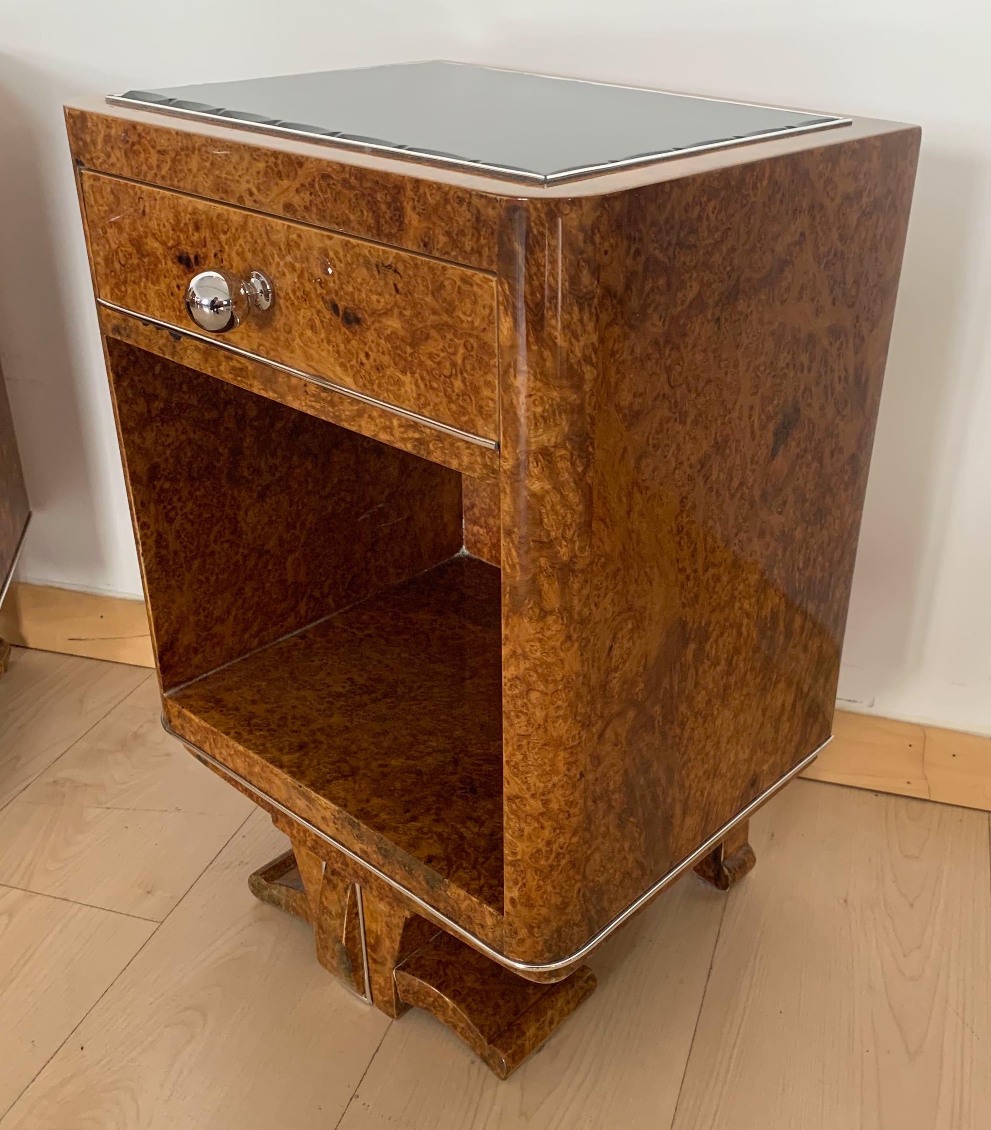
how much further is the curved base foot at pixel (414, 958) than the cabinet side panel at pixel (688, 509) from the cam
(1) 48.8 centimeters
(2) 99.6 centimeters
(3) 11.7 centimeters
(4) 23.9 centimeters
=> 4
How far is the curved base foot at pixel (414, 958) located from the cabinet side panel at pixel (688, 509)?
(1) 44.9 centimeters
(2) 16.9 centimeters
(3) 10.4 centimeters
(4) 27.6 centimeters
=> 1
Can you measure the surface at (435, 818) to the black glass top at pixel (485, 119)?
(1) 133.4 centimeters
(2) 222.2 centimeters
(3) 80.1 centimeters
(4) 48.1 centimeters
=> 4
is the surface at (498, 261) behind the surface at (961, 294) depth-wise
(1) No
(2) Yes
=> 1
Can you see whether the surface at (435, 818) or the surface at (532, 548) is farther from the camera?
(1) the surface at (435, 818)
(2) the surface at (532, 548)
=> 1
How far does the camera sit from the black glass top at pixel (485, 119)?
(1) 111.9 centimeters
(2) 55.8 centimeters
(3) 449.5 centimeters
(4) 224.2 centimeters
=> 1
